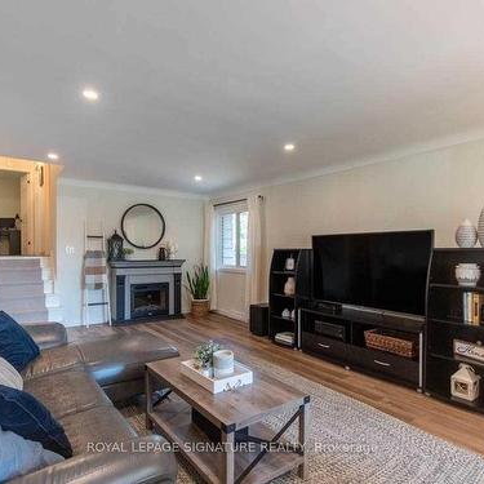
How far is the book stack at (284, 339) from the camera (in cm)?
449.0
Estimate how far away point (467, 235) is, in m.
2.941
